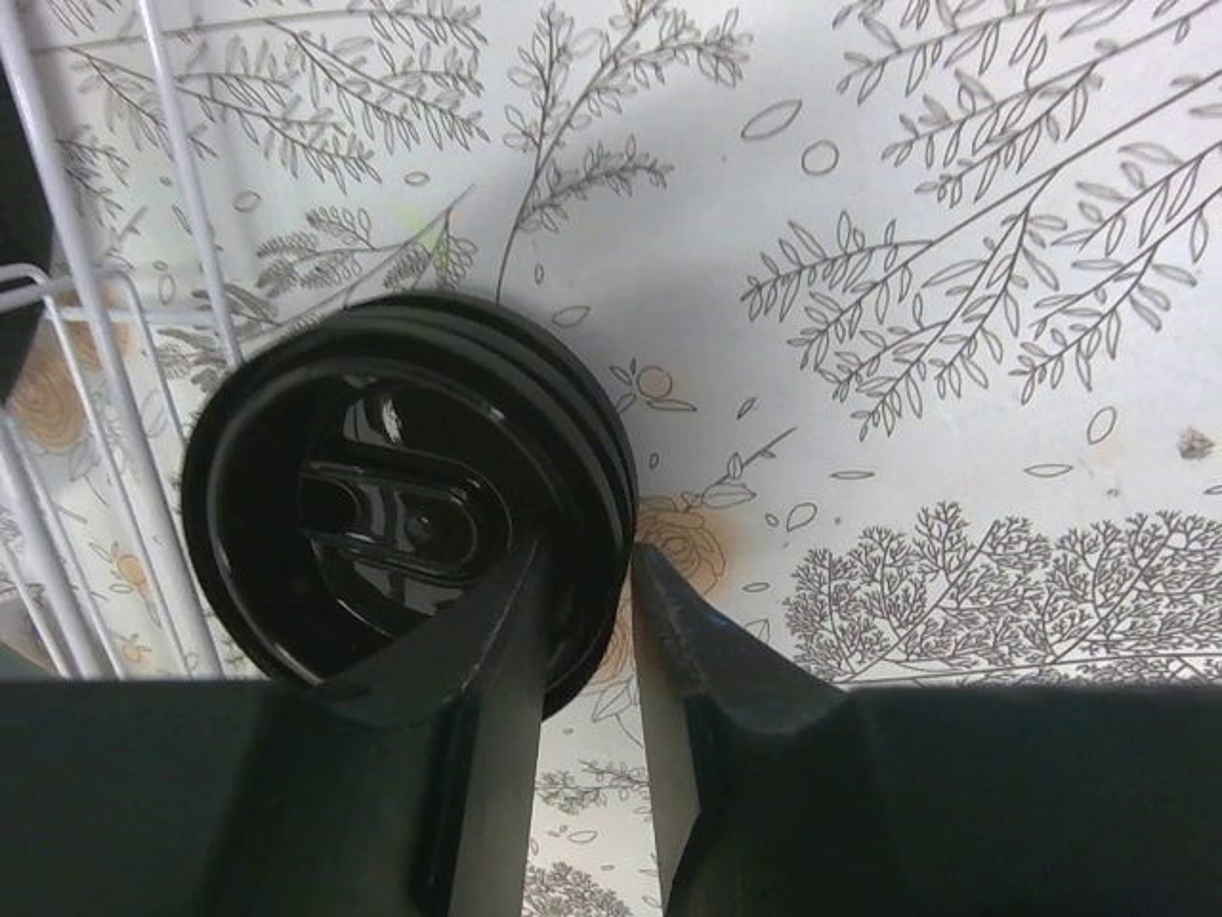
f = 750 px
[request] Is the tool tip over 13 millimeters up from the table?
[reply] yes
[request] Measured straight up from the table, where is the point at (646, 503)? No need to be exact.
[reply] 0 millimeters
